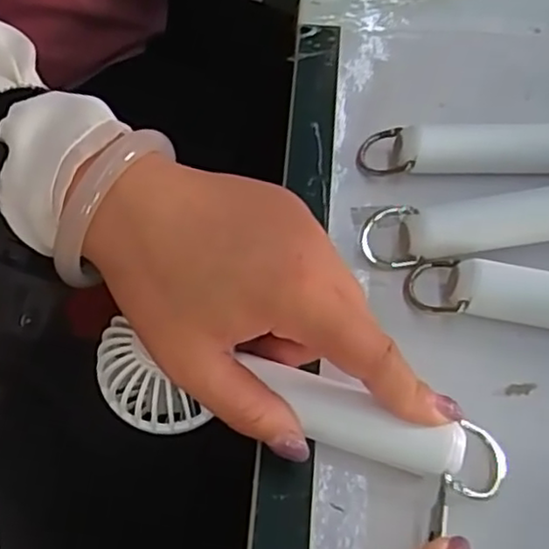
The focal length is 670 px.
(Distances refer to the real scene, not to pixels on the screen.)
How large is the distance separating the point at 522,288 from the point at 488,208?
3.9cm

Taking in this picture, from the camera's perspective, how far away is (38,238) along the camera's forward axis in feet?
0.851

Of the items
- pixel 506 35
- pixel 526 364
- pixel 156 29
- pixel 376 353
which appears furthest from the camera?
pixel 156 29

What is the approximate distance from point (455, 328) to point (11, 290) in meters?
0.196

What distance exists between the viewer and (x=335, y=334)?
0.790 feet

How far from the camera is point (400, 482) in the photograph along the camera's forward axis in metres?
0.277

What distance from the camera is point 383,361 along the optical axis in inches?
9.79

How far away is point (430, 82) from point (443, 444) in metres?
0.219

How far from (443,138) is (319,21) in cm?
12.8

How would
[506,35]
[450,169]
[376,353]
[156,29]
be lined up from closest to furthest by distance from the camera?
[376,353]
[450,169]
[506,35]
[156,29]

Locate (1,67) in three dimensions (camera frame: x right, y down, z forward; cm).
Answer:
(-12.4, -9.4, 28.7)

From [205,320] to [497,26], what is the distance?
299 mm

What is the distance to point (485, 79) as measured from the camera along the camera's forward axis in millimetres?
400

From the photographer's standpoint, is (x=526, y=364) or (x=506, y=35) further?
(x=506, y=35)

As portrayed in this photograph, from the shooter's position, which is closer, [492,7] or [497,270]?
[497,270]

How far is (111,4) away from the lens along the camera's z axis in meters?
0.528

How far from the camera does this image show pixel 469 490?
27.2 cm

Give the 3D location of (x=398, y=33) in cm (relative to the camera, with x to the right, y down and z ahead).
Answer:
(7.4, -14.9, 42.0)

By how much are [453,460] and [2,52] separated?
25.8cm

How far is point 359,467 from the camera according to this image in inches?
10.90

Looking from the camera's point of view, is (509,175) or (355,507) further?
(509,175)

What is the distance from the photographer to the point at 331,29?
41.9 centimetres

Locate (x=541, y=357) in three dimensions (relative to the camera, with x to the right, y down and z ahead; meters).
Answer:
(0.114, 0.035, 0.310)
